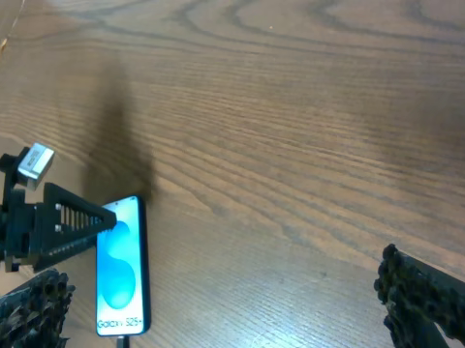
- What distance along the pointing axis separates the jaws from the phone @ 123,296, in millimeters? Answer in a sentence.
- Moving straight along its axis, the tool tip reaches the level of the phone @ 123,296 after 194 millimeters.
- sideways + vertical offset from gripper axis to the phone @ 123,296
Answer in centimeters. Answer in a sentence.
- The sideways and vertical offset from the gripper's axis to the phone @ 123,296 is 10.0 centimeters to the left and 20.6 centimeters down.
